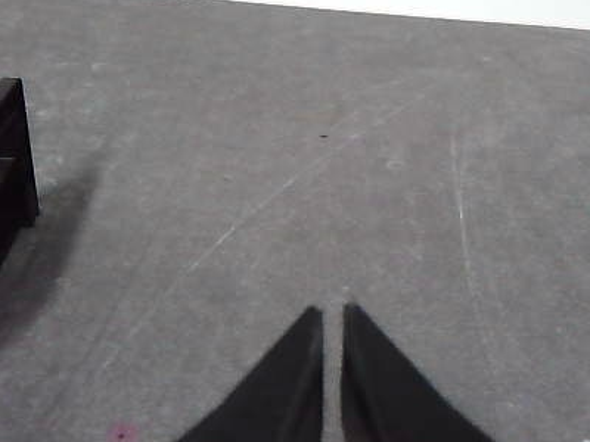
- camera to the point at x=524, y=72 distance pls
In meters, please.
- 0.598 meters
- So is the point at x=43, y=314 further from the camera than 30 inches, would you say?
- no
